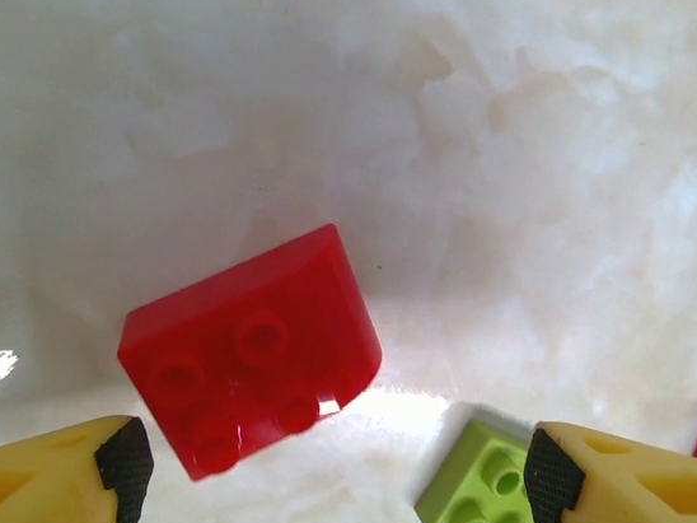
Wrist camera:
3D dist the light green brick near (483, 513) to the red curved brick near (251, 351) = 8.7 centimetres
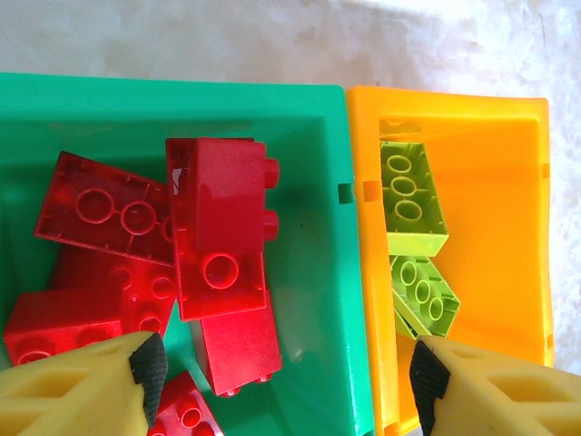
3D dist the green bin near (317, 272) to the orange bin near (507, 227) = 12.3 centimetres
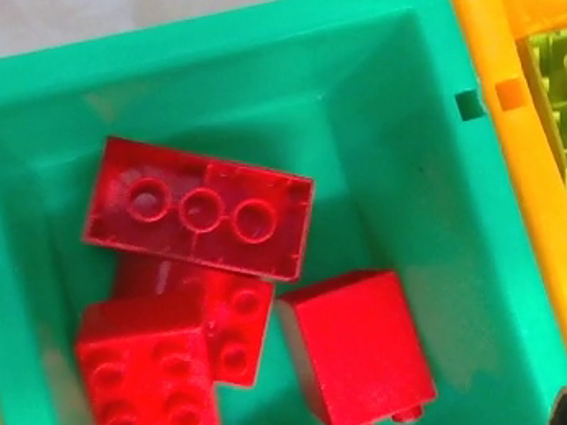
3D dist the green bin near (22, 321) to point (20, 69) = 5.2 centimetres
